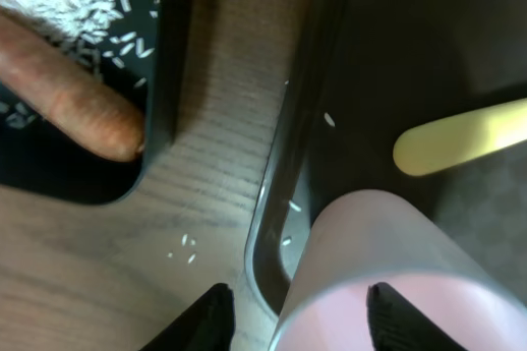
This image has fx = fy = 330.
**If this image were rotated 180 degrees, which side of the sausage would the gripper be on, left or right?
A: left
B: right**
A

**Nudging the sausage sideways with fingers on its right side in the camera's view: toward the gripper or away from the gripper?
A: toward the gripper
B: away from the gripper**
B

